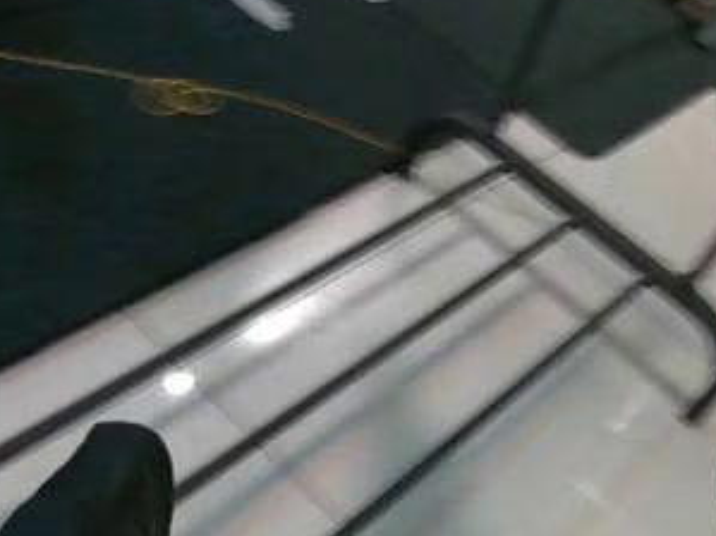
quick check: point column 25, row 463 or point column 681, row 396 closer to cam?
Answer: point column 25, row 463
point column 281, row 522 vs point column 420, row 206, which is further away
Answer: point column 420, row 206
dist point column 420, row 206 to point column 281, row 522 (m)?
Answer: 0.472
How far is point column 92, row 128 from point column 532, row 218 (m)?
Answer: 0.538
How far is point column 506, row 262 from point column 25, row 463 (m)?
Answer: 0.584
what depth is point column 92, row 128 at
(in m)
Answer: 1.055
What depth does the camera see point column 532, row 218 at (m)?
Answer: 1.223
